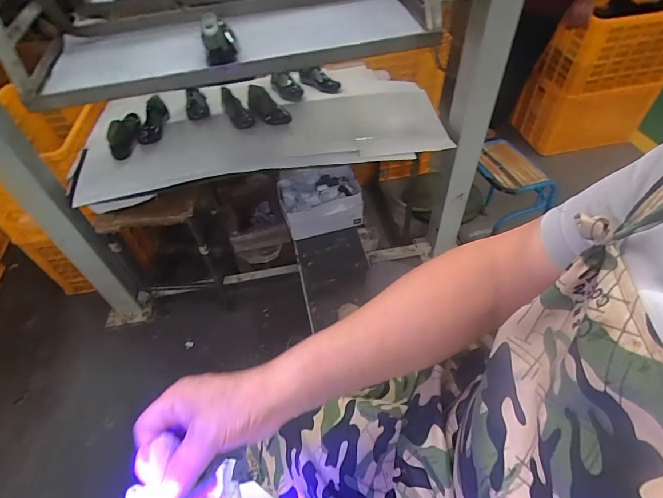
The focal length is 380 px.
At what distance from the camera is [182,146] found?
1.289m

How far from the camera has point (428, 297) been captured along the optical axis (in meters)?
0.369

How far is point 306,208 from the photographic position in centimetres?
139.2

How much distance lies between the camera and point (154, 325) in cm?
168.6

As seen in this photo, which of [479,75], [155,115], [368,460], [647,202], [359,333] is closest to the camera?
[647,202]

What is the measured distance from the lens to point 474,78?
3.751 ft

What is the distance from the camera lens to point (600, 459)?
0.665ft

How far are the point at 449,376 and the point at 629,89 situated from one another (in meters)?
2.154

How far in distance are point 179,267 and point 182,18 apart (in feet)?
3.940

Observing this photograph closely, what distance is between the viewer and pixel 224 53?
2.343ft

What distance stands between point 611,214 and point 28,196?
1506mm

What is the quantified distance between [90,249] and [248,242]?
0.584 m

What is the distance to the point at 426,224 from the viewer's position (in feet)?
6.221

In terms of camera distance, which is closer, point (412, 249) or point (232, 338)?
point (232, 338)

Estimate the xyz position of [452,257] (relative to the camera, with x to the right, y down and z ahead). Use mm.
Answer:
(123, 9, 387)

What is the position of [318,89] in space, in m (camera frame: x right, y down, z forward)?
(-0.051, -0.604, 1.452)

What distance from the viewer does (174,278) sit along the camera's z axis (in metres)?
1.856

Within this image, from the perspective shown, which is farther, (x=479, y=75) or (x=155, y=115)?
(x=155, y=115)

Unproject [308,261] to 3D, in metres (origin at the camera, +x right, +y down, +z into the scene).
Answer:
(-0.084, 0.046, 1.432)

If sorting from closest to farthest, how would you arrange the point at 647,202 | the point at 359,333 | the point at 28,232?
the point at 647,202
the point at 359,333
the point at 28,232

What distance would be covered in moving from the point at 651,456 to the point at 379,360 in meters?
0.212

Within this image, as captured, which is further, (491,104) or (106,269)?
(106,269)

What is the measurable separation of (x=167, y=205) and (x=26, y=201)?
1.418 feet
